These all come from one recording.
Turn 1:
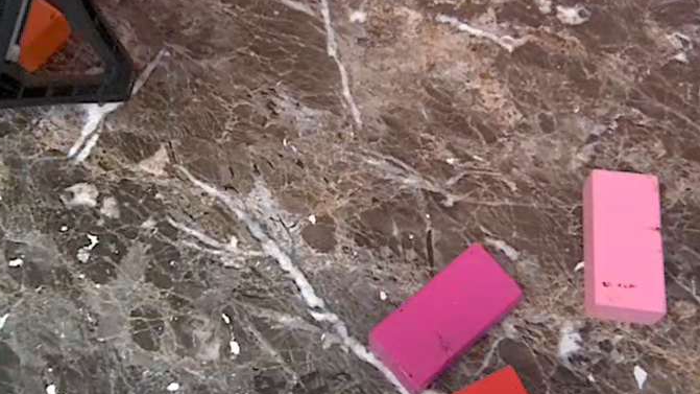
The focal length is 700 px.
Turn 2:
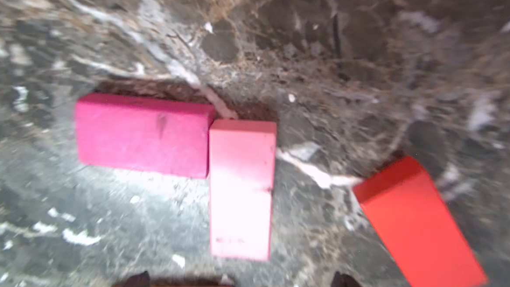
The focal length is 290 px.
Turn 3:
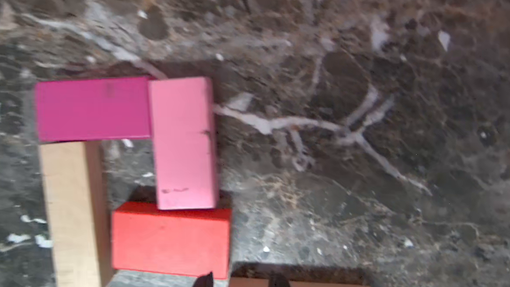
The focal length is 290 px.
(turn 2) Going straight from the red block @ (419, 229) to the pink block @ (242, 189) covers 8 centimeters.
